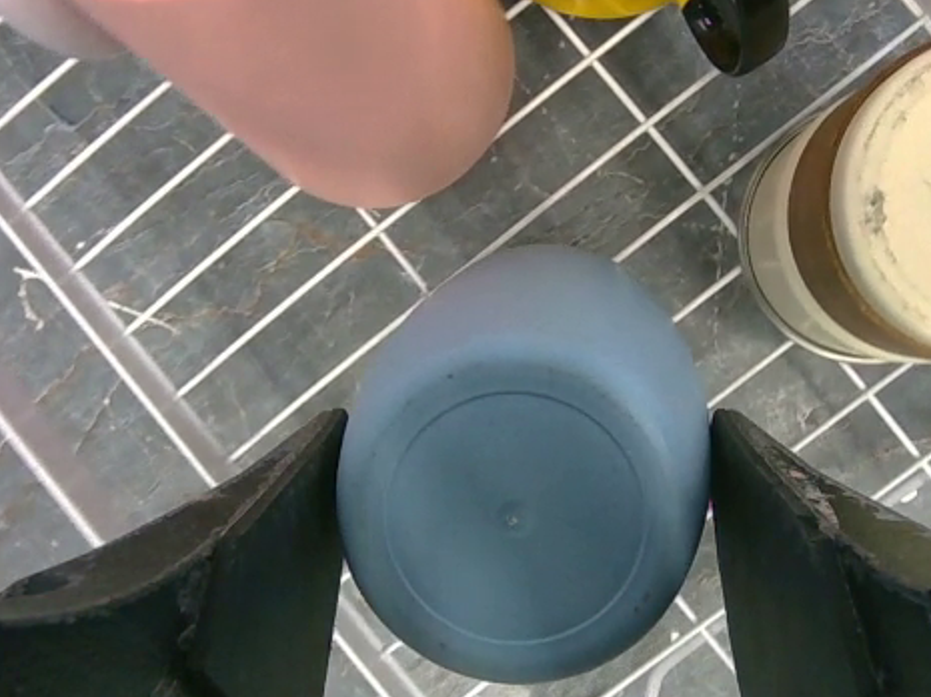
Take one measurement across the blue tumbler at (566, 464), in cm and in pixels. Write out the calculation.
Physical size ~ 5.3 cm
Opposite edges: (341, 464), (707, 464)
Apparent size = 707 - 341 = 366 px
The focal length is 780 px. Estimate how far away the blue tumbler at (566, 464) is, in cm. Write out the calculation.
Depth = focal length * physical size / apparent size = 780 * 5.3 / 366 = 11.3 cm
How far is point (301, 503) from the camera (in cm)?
10.8
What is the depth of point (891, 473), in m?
0.28
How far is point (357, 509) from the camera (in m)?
0.11
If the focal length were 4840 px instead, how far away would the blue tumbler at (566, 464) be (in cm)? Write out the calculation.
Depth = focal length * physical size / apparent size = 4840 * 5.3 / 366 = 70.1 cm
